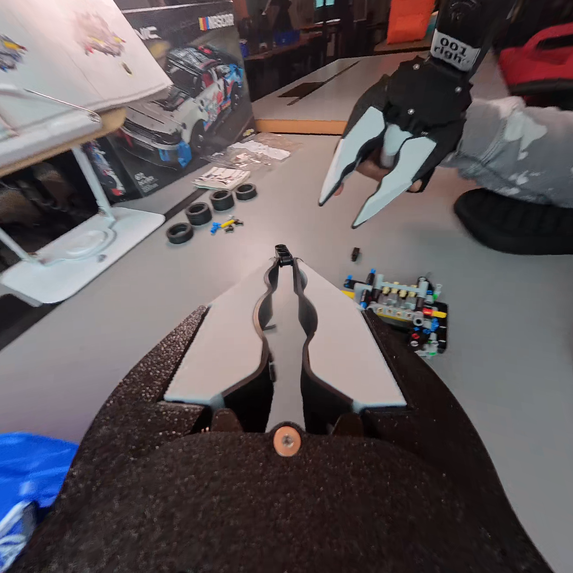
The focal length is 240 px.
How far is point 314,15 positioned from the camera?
350.5cm

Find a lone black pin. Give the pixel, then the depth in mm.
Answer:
[355,254], 316 mm

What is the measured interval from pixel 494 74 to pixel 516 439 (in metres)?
1.117

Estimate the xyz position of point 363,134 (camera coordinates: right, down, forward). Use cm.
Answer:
(7.4, -14.7, 23.2)

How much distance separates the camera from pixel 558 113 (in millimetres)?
264

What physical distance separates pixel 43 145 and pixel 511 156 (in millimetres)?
557

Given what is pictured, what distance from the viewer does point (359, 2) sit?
11.297 feet

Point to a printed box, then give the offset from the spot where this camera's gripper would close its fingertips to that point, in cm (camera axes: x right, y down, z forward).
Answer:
[186,102], offset (-21.5, -38.0, 36.2)

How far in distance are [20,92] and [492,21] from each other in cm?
46.4

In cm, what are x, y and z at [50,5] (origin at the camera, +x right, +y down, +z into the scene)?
(-30.1, -35.8, 30.7)

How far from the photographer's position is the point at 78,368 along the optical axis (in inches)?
10.21

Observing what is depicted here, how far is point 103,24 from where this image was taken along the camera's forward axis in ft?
1.160

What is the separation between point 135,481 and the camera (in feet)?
0.150

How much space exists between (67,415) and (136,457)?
26.1cm

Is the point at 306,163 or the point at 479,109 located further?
the point at 306,163

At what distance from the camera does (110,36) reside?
0.359 metres

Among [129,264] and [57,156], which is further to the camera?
[57,156]

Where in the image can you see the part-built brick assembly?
(403,313)

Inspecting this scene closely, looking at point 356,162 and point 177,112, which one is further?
point 177,112

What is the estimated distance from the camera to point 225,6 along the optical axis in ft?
1.666
